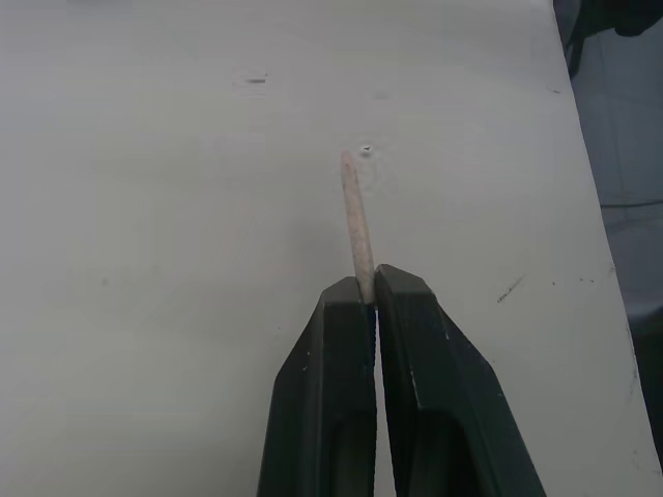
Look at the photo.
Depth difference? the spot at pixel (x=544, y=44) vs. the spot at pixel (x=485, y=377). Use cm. Just about 17.6 cm.
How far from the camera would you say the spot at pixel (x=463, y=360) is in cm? 6.5 cm.
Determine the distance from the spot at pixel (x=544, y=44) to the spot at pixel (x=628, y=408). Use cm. Looks like 21.0 cm.
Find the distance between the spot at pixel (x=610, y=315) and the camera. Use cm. 14.2 cm from the camera.
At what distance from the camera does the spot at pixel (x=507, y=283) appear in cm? About 14.6 cm.
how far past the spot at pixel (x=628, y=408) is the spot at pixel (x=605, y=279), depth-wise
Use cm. Roughly 2.5 cm.
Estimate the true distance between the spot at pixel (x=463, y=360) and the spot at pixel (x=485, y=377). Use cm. About 0.4 cm, straight-line.
